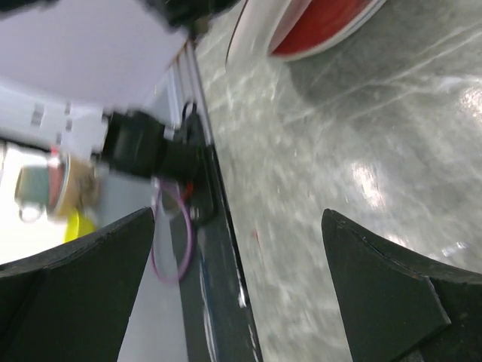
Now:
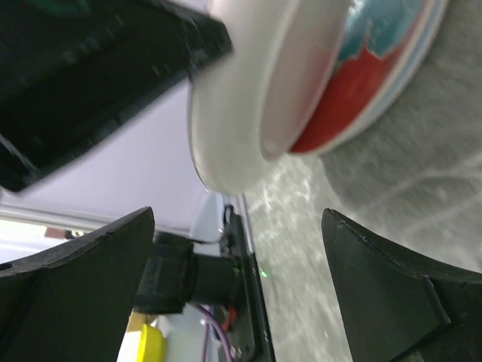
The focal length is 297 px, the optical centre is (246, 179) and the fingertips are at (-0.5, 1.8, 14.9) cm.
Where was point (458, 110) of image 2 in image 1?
[398, 42]
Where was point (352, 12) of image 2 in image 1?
out of view
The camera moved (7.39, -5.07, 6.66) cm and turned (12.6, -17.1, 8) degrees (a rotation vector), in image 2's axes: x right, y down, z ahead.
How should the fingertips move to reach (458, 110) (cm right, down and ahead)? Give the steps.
Same point in image 1: (398, 42)
Lens distortion: small
With the camera's turn undone = (398, 42) rotated by (-12.6, 17.1, -8) degrees = (491, 67)
Parallax in y = 67 - 110 = -43 px
Pixels from centre = 67 - 179 = -112 px
Depth = (focal length × move down - pixels from centre × move ahead) / parallax = (297 × (-5.07) - (-112) × 6.66) / (-43) = (-1505.79 - (-745.92)) / (-43) = -759.87 / (-43) = 17.7 cm
Right of the camera ≈ 12.8 cm
Down from the camera ≈ -4.2 cm
From the fingertips = (right, down, depth) - fingertips = (12.8, -4.2, 17.7) - (-0.5, 1.8, 14.9) = (13.3, -6.0, 2.8) cm
Between the fingers? no
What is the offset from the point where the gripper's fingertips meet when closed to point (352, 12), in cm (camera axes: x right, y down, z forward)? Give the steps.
Same point in image 1: out of view, so can't triangulate
Estimated depth ≈ 26.8 cm
Right of the camera ≈ 9.7 cm
Down from the camera ≈ -15.3 cm
From the fingertips = (right, down, depth) - fingertips = (9.7, -15.3, 26.8) - (-0.5, 1.8, 14.9) = (10.2, -17.1, 11.9) cm
Between the fingers? no
